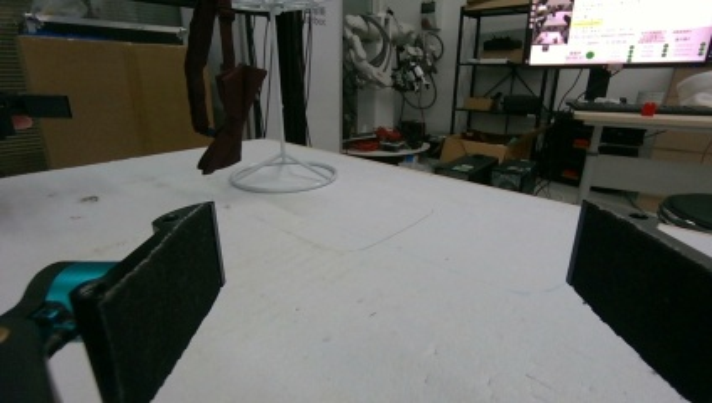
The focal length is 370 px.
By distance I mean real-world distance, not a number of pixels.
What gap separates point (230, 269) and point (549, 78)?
3.151 meters

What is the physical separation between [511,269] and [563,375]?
97mm

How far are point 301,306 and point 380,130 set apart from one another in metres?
2.948

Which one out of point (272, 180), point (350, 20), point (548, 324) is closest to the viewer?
point (548, 324)

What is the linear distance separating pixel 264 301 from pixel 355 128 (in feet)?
9.716

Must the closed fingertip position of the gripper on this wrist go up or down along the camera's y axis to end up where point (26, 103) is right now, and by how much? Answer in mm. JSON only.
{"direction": "up", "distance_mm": 104}

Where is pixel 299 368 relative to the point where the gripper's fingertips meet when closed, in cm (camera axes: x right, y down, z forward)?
(-3.6, 7.4, 6.2)

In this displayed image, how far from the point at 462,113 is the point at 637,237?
11.390 feet

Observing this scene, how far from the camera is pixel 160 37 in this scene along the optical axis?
5.703 ft

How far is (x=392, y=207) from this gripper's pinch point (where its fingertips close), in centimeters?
26.4

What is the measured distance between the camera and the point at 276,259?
0.899ft

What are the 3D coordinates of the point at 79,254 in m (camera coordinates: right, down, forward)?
(-0.213, 0.041, 0.279)

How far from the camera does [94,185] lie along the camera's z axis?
446 mm

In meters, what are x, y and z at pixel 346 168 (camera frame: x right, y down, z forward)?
(-0.013, -0.046, 0.523)

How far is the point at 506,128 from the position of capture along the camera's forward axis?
311.1 cm

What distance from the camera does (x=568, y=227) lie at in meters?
0.330

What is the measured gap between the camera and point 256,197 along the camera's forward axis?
40.3 cm

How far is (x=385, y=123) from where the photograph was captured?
3166 mm

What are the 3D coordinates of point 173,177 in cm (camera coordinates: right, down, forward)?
(-23.9, -3.1, 47.7)

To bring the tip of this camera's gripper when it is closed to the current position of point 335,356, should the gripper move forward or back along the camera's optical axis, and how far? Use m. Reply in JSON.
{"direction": "forward", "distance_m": 0.069}

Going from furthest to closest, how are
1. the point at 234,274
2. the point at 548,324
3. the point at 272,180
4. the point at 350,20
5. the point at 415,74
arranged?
the point at 415,74 > the point at 350,20 > the point at 272,180 > the point at 234,274 > the point at 548,324

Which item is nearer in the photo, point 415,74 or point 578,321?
point 578,321

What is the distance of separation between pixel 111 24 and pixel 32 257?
176.0 centimetres

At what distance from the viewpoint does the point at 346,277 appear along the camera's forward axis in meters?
0.249

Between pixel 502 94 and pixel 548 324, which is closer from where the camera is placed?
pixel 548 324

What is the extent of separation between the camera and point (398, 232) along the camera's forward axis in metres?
0.320

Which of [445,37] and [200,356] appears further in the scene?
[445,37]
